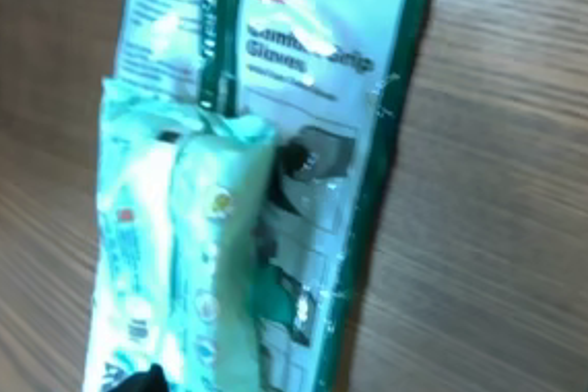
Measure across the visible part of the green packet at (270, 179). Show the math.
Physical span ≈ 10.5 cm
Opposite edges: (99, 156), (379, 195)
Apparent span = √((379 − 99)² + (195 − 156)²) = 283 px
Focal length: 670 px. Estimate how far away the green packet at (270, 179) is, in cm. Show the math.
Depth = focal length × physical span / apparent span = 670 × 10.5 / 283 = 24.9 cm
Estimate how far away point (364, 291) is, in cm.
24.3
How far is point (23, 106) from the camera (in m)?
0.356
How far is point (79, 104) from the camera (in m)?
0.326
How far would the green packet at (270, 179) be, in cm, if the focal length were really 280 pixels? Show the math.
Depth = focal length × physical span / apparent span = 280 × 10.5 / 283 = 10.4 cm
